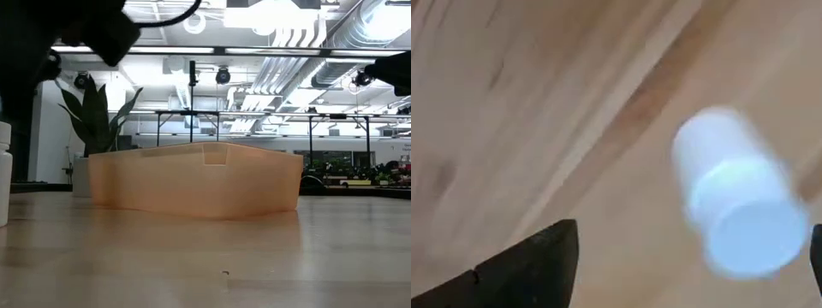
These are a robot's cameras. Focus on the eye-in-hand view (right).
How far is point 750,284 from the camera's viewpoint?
24.4 centimetres

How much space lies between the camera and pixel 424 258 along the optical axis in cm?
22.4

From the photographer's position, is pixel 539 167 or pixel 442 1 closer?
pixel 442 1

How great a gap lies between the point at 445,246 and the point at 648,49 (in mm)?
149

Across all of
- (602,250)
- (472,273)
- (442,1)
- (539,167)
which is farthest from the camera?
(602,250)

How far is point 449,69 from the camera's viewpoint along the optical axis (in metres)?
0.18

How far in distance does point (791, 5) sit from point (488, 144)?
15.1cm

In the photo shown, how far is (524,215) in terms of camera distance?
214 millimetres

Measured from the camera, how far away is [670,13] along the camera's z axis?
0.555ft

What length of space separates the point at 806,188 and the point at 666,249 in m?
0.09

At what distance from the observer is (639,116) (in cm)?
19.1

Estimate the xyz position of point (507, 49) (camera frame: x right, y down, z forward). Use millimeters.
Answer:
(-44, -43, 175)

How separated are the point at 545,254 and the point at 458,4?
0.12 metres

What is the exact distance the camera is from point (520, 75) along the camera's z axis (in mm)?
180

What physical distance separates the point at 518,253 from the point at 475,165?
12.2 cm

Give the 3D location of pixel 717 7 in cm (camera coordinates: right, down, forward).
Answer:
(4.3, -6.2, 16.8)

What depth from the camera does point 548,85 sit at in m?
0.18

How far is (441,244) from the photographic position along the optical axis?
8.70 inches

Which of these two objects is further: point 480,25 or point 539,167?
point 539,167

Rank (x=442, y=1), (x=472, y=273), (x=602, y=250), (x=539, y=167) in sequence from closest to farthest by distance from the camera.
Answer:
(x=472, y=273)
(x=442, y=1)
(x=539, y=167)
(x=602, y=250)

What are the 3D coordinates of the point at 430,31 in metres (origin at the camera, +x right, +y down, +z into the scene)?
(-0.074, -0.049, 0.171)

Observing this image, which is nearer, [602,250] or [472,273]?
[472,273]

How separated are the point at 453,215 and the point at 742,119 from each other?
154mm
